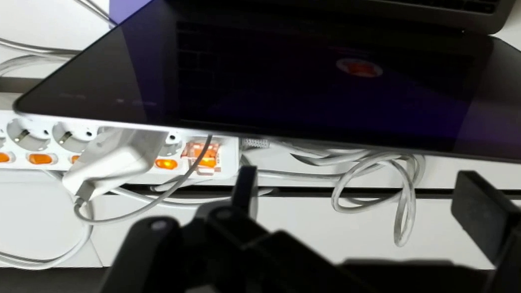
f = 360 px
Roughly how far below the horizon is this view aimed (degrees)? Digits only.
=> 53
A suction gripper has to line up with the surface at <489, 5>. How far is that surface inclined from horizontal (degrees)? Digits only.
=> 2
